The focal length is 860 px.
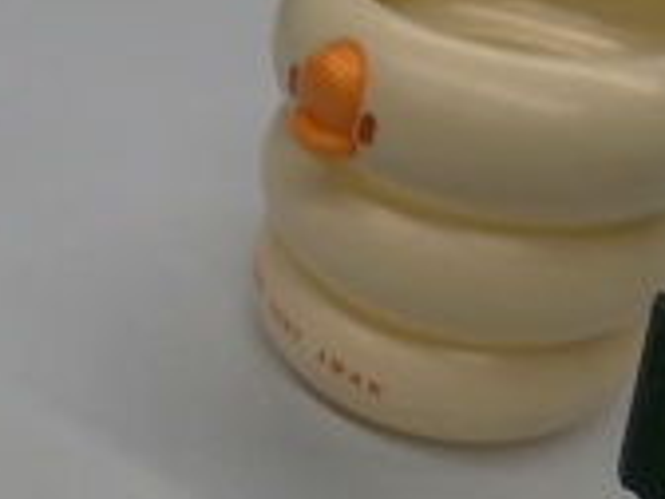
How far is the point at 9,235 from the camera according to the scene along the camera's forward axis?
25.7 centimetres

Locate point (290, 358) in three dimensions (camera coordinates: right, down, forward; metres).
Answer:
(-0.011, 0.027, 0.216)

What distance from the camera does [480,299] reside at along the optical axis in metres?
0.180

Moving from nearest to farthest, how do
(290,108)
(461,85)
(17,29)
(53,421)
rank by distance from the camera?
(461,85), (290,108), (53,421), (17,29)

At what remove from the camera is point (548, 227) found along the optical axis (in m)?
0.176

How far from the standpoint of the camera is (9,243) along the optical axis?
0.834ft

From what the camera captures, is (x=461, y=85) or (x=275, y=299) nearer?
(x=461, y=85)

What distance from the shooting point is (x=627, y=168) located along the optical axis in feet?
0.550

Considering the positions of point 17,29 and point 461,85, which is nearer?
point 461,85

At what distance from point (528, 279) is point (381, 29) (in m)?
0.056

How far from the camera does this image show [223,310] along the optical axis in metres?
0.245

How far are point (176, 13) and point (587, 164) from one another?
0.906ft

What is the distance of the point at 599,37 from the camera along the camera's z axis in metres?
0.232

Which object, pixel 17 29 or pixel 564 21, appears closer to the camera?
pixel 564 21

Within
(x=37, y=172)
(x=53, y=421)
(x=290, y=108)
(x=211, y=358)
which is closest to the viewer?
(x=290, y=108)

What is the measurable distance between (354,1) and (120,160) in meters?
0.146

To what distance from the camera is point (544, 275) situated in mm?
180

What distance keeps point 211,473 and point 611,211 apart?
0.103 metres

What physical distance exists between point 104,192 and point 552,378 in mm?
156

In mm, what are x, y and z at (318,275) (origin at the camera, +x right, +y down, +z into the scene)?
(-4, 6, 200)

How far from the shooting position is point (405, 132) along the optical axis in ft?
0.537

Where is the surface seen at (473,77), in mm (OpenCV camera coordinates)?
(24, -30, 161)
